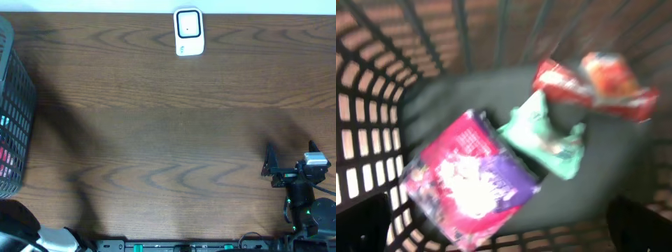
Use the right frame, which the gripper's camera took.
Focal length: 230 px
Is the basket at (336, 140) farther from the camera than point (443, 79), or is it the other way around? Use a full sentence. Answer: Of the basket at (336, 140) and point (443, 79), the camera is farther from point (443, 79).
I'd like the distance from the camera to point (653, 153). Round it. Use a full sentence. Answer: The camera's distance to point (653, 153) comes out to 33 centimetres.
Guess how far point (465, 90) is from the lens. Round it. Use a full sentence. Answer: In camera coordinates, point (465, 90) has a depth of 32 centimetres.
